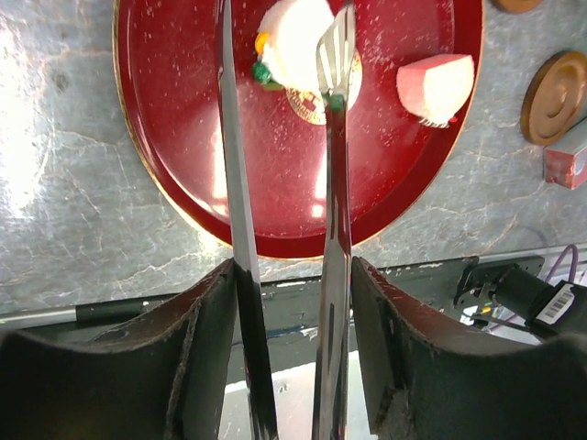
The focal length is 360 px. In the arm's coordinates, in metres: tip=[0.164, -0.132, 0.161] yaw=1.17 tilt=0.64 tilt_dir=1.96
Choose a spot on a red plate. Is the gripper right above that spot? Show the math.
Red plate: pixel (183, 137)
Where the gripper would land: (202, 174)
Offset right in the image ≈ -0.010 m
Offset up in the image ≈ 0.029 m
Image right, in the arm's axes = (cos(yaw), sin(yaw)) = (cos(1.17), sin(1.17)) = (0.390, 0.921)
Image up, in the arm's axes = (-sin(yaw), cos(yaw)) = (-0.921, 0.390)
Move = offset right × image right + offset up × image up = -0.010 × (0.390, 0.921) + 0.029 × (-0.921, 0.390) = (-0.031, 0.002) m
New position = tip + move = (0.164, -0.132) + (-0.031, 0.002) = (0.133, -0.130) m
Length of the move = √((-0.031)² + 0.002²) = 0.031 m
Lined up (within 0.02 m)? 0.031 ≥ 0.02, so no
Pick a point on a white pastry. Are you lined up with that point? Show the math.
White pastry: pixel (293, 40)
Where the gripper would land: (202, 174)
Offset right in the image ≈ 0.057 m
Offset up in the image ≈ 0.090 m
Image right, in the arm's axes = (cos(yaw), sin(yaw)) = (cos(1.17), sin(1.17)) = (0.390, 0.921)
Image up, in the arm's axes = (-sin(yaw), cos(yaw)) = (-0.921, 0.390)
Move = offset right × image right + offset up × image up = 0.057 × (0.390, 0.921) + 0.090 × (-0.921, 0.390) = (-0.061, 0.088) m
New position = tip + move = (0.164, -0.132) + (-0.061, 0.088) = (0.103, -0.044) m
Length of the move = √((-0.061)² + 0.088²) = 0.107 m
Lined up (within 0.02 m)? 0.107 ≥ 0.02, so no
